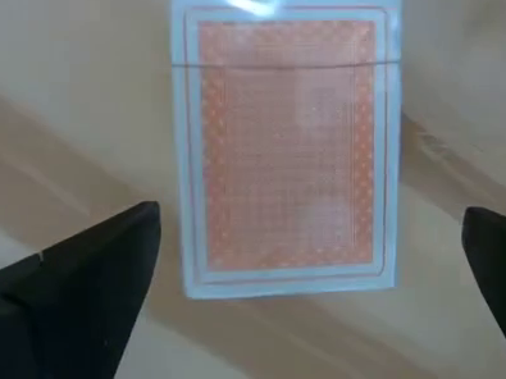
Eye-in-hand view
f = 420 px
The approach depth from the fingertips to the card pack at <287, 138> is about 20 millimetres.
